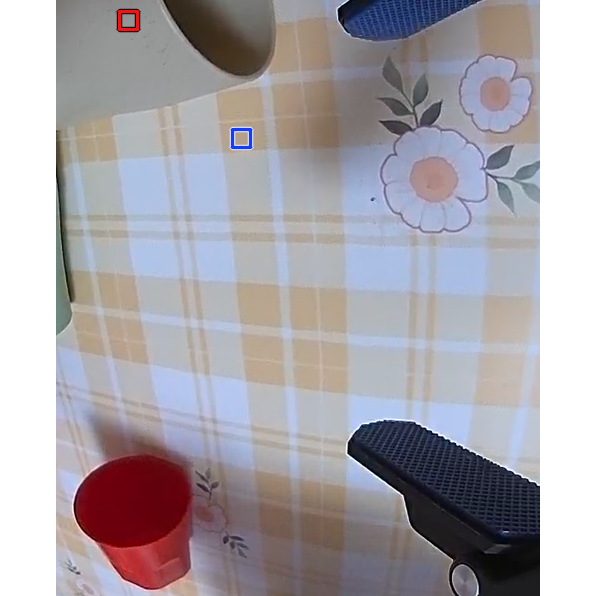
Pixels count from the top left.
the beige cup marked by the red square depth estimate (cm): 12.8
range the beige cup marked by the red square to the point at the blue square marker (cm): 8.0
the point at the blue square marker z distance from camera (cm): 20.3
